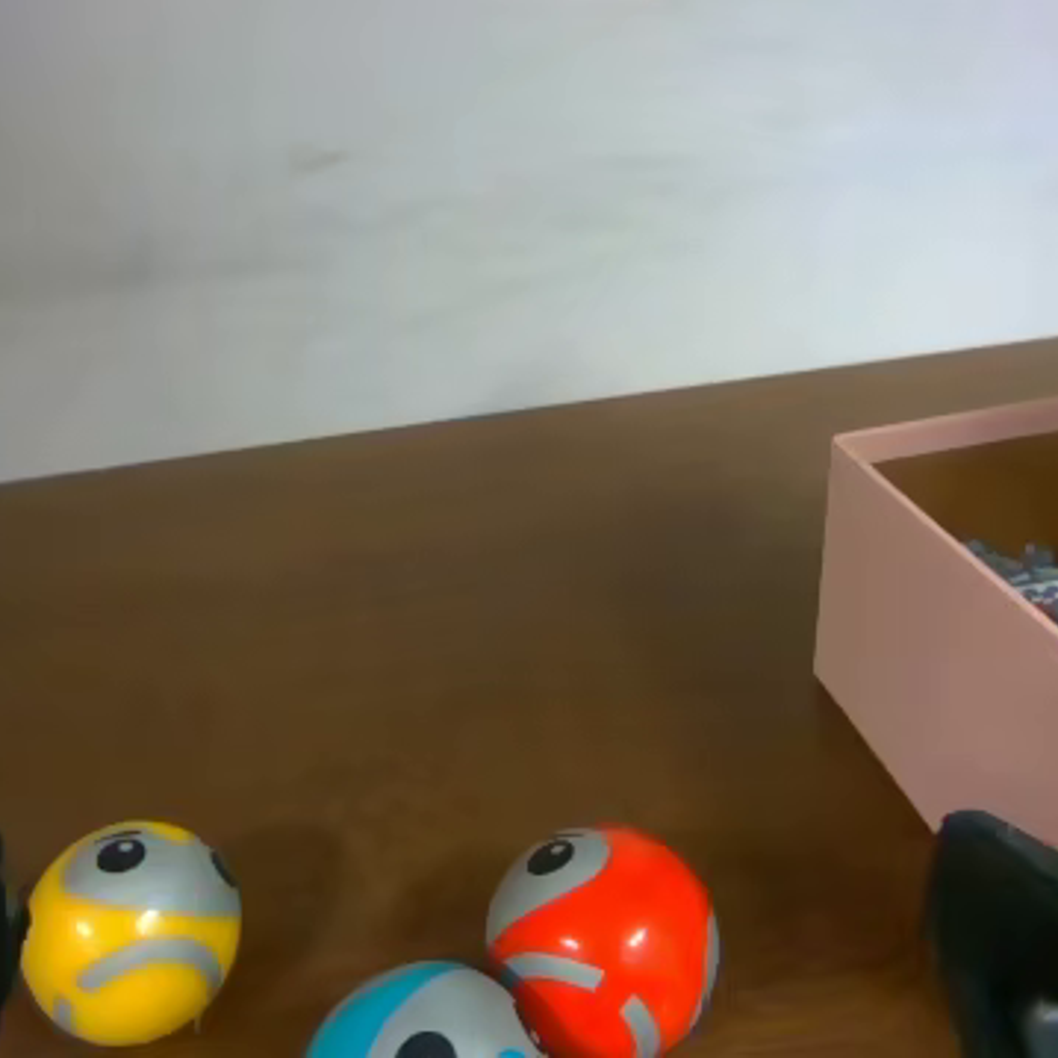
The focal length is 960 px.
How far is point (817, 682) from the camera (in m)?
0.371
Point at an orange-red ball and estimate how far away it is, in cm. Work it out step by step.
Pixel: (599, 926)
Edges: (487, 943), (717, 943)
Apparent span = 717 − 487 = 230 px
Real span ≈ 5.6 cm
Depth = focal length × real span / apparent span = 960 × 5.6 / 230 = 23.4 cm
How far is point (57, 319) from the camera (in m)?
0.580
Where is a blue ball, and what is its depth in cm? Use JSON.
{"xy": [428, 1012], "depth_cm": 20.4}
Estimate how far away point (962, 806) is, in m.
0.283
